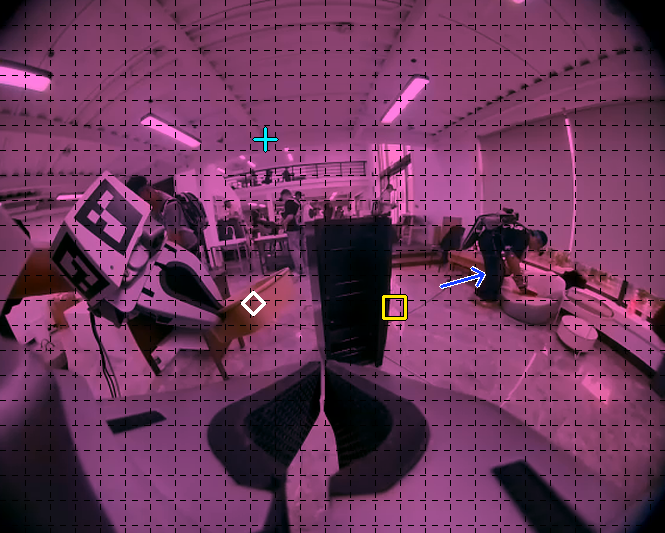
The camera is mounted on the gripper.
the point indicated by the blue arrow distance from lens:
7.9 feet.
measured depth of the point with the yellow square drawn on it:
6.6 feet.
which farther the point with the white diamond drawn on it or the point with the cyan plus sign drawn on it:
The point with the cyan plus sign drawn on it.
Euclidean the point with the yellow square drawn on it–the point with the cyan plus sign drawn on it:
13.0 feet.
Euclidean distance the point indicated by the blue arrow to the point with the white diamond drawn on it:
11.1 feet.
